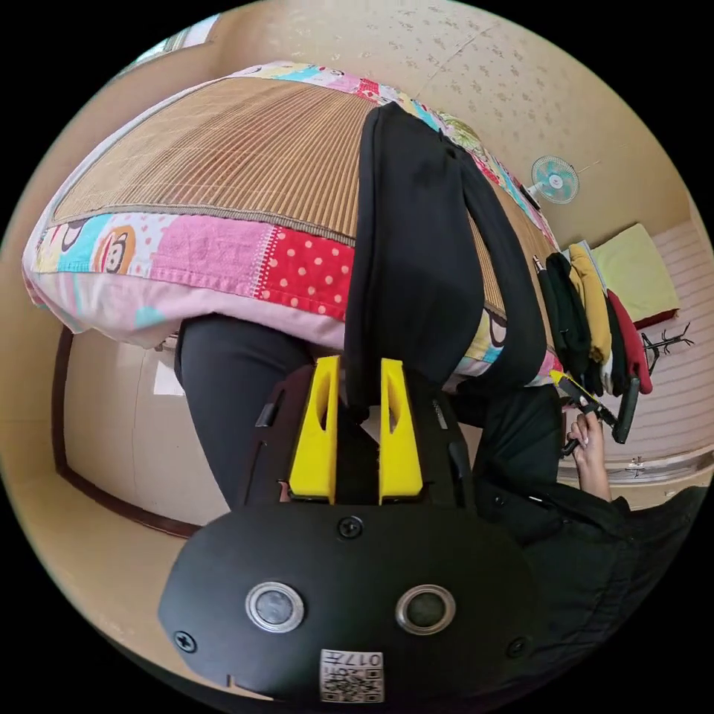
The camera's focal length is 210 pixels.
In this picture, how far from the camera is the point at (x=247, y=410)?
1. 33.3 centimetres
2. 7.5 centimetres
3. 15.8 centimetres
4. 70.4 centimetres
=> 3
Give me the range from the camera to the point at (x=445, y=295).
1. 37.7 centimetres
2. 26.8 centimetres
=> 2
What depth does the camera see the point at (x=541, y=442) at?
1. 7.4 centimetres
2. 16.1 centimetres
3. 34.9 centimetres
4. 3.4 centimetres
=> 3
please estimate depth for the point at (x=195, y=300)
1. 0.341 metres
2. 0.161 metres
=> 2
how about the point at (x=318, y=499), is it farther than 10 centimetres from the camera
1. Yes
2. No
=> 2
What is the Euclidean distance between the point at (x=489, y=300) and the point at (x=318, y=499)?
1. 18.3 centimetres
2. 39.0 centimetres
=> 2
